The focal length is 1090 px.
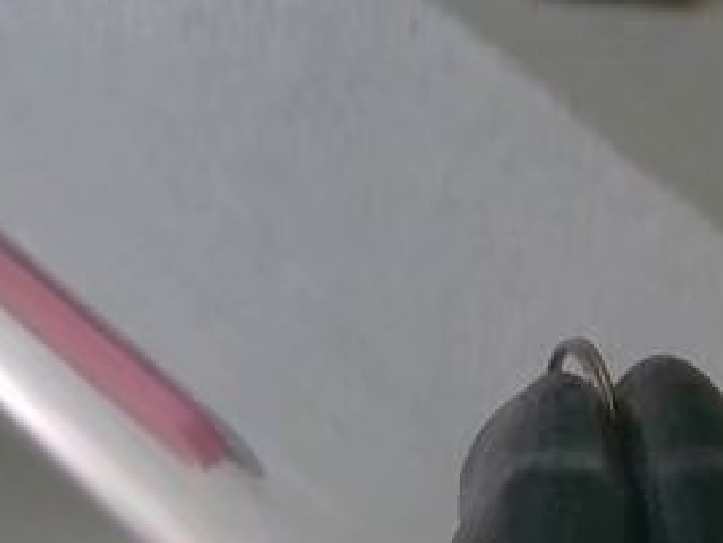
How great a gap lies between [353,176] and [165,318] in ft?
0.78

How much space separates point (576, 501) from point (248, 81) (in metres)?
0.17

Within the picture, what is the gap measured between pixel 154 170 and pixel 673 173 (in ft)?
0.67

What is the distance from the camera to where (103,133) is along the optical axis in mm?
325

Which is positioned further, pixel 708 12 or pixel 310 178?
pixel 310 178

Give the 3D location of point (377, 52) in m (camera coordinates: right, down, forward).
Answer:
(0.003, -0.034, 0.178)

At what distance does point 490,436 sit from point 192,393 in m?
0.43

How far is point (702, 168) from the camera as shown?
13.0 centimetres

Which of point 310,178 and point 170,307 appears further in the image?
point 170,307

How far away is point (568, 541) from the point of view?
0.07m

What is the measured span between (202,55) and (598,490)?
180 mm

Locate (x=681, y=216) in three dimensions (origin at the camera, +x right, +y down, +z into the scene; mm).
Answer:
(42, -7, 141)

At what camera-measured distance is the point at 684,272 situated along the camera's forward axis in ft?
0.49

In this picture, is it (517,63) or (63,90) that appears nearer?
(517,63)

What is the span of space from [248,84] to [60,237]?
0.832 feet

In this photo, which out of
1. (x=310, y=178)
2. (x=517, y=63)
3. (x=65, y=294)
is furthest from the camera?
(x=65, y=294)

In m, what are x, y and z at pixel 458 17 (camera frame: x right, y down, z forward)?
(0.013, -0.035, 0.152)

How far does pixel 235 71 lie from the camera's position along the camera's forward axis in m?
0.23

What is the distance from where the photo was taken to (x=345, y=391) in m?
0.34

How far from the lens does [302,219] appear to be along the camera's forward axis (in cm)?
25.9

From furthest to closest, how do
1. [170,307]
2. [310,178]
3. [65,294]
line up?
[65,294], [170,307], [310,178]

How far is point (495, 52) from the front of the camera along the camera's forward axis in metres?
0.15

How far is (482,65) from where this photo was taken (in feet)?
0.51
